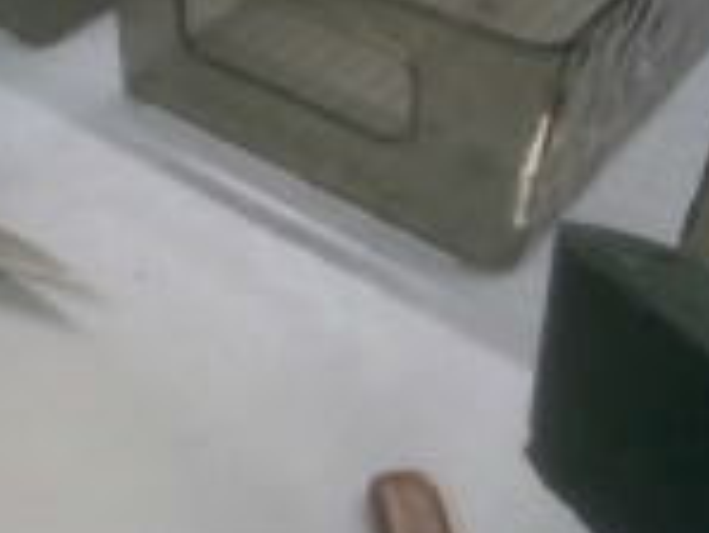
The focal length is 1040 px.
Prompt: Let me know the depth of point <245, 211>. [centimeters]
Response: 31.9 centimeters

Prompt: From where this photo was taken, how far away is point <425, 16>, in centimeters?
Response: 26.2 centimeters

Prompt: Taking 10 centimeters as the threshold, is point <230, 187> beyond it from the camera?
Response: yes

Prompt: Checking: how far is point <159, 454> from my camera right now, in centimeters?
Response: 25.4 centimeters

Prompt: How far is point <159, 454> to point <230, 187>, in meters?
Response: 0.103 meters

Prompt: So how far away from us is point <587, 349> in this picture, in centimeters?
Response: 9.6 centimeters

